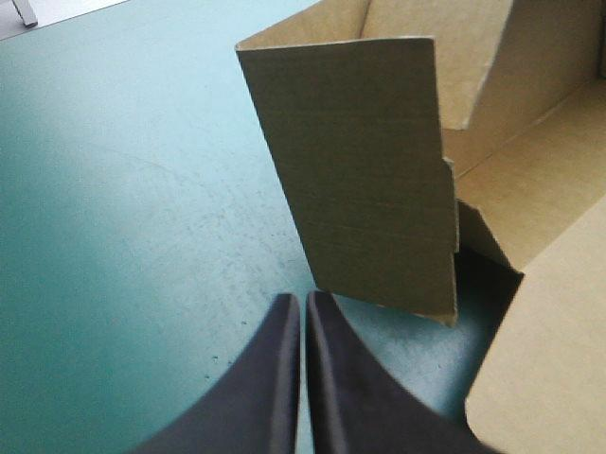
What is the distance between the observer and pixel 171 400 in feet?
1.027

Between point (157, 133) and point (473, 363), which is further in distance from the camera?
point (157, 133)

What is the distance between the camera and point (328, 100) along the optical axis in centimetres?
21.6

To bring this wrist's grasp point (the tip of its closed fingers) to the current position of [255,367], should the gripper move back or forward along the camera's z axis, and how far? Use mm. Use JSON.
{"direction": "back", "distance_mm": 38}

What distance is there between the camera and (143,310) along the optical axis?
34.9 centimetres

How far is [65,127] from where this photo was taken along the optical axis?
0.458 meters

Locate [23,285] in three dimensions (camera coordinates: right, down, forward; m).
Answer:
(-0.210, 0.062, 0.361)

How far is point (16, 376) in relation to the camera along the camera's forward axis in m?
0.321

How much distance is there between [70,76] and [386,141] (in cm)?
41.1

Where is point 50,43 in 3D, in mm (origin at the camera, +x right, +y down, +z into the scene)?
(-279, -180, 531)

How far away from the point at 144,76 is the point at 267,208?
22.0 centimetres

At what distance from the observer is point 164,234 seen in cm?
38.8

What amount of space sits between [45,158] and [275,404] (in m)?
0.436

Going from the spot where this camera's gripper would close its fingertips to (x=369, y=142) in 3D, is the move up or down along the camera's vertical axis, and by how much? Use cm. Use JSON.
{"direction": "up", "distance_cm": 6.1}

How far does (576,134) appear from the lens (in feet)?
1.434

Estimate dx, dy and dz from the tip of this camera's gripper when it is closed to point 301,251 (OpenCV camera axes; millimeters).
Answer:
(0, 7, 260)

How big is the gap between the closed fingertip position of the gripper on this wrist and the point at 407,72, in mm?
118

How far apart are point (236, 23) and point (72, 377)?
0.418m

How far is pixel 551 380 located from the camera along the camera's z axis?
29.8 centimetres

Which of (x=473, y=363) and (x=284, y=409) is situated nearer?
(x=284, y=409)

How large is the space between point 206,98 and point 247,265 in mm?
201

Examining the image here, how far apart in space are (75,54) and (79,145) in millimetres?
139

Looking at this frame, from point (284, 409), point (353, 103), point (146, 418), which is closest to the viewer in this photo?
point (284, 409)

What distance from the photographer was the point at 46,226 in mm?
391

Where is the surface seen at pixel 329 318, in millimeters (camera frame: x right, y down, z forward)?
(7, 25, 100)

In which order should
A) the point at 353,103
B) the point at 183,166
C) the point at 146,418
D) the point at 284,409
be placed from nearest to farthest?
the point at 284,409, the point at 353,103, the point at 146,418, the point at 183,166

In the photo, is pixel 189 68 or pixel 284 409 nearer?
pixel 284 409
